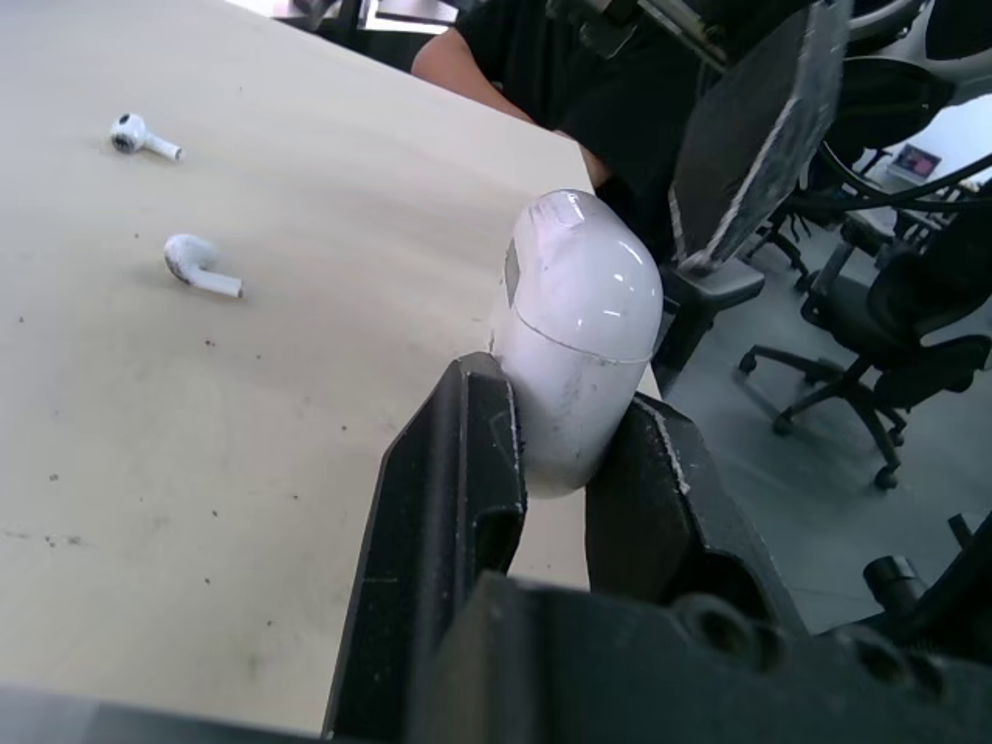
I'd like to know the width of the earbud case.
2.2 centimeters
